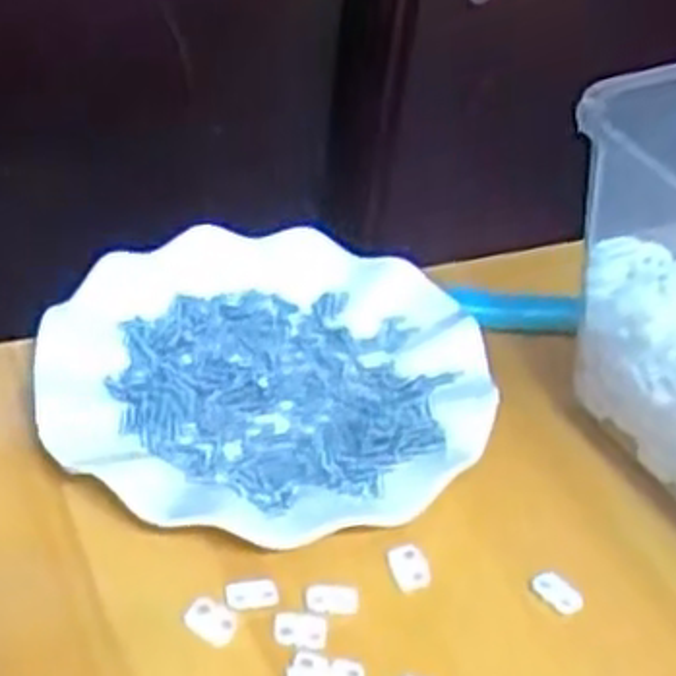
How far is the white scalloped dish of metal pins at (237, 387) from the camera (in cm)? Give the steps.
Edges: (32, 387), (500, 390)
True size ≈ 19.5 cm
Size in pixels = sqrt((500 - 32)^2 + (390 - 387)^2) = 468 px
Focal length ≈ 1230 px
Depth = focal length * true size / size in pixels = 1230 * 19.5 / 468 = 51.2 cm
